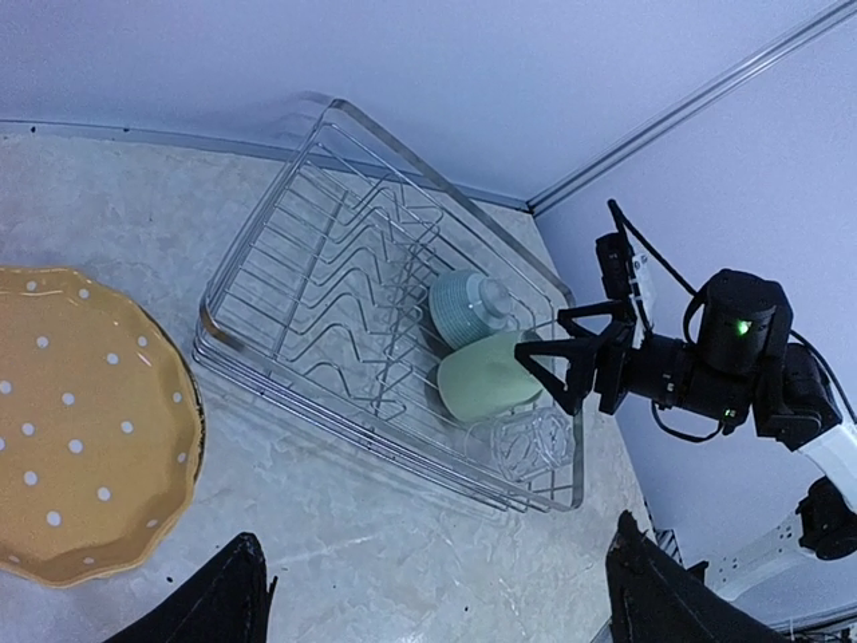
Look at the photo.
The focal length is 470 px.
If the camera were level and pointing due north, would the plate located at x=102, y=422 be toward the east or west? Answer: west
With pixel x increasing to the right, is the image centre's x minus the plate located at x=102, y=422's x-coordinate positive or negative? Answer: positive
